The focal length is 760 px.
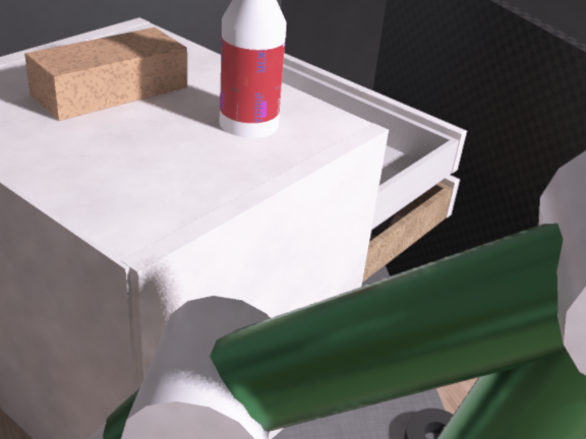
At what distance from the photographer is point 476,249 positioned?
376mm

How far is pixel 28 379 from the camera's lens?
747 millimetres

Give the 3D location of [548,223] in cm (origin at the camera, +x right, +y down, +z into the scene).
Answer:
(12.4, 0.2, 36.3)

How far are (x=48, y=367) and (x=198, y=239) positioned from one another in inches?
9.35

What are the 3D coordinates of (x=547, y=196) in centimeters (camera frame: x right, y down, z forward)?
(12.8, -1.1, 37.5)

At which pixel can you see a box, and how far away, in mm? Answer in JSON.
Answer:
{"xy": [106, 72], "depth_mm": 699}

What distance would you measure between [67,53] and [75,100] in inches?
1.98

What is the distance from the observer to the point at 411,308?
14.63 inches

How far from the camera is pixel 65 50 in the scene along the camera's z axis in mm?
714

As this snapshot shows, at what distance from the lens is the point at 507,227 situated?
3.899ft

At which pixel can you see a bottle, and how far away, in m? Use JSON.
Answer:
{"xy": [251, 56], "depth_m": 0.650}

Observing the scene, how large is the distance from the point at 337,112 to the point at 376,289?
38.6 centimetres

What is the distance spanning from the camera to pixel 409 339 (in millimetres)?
370

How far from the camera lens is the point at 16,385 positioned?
777 mm

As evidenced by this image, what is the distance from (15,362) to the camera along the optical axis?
29.56 inches

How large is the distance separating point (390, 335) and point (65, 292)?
1.080ft
